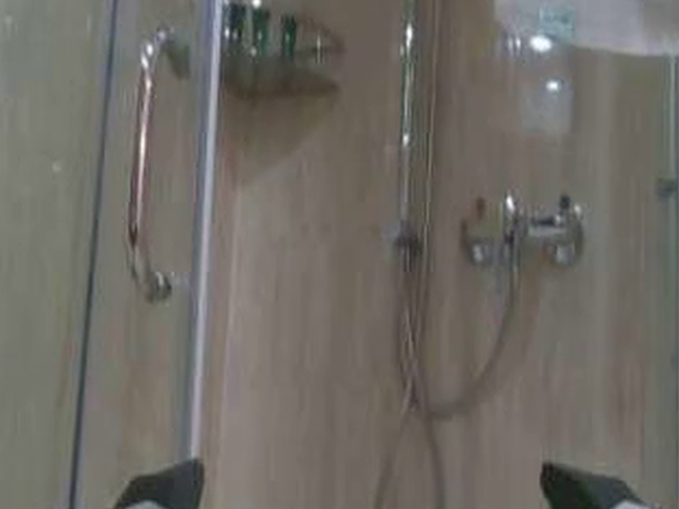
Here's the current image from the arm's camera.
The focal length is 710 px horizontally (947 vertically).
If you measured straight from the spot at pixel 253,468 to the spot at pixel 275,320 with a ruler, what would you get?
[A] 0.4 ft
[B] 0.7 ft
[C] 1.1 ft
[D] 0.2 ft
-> B
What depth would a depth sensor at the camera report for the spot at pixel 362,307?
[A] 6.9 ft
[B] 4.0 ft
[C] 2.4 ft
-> B
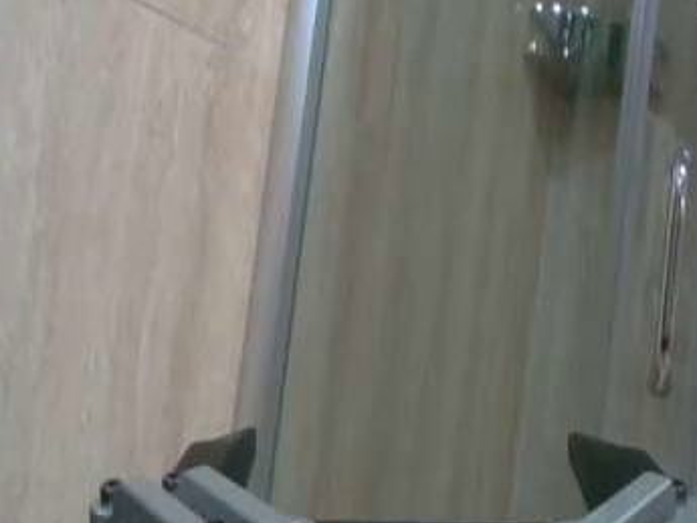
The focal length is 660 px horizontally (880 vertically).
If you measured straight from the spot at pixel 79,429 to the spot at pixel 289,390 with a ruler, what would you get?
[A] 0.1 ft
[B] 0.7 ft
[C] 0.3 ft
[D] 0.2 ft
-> B
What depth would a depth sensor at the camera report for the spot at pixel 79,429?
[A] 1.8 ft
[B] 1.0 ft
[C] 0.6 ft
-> A
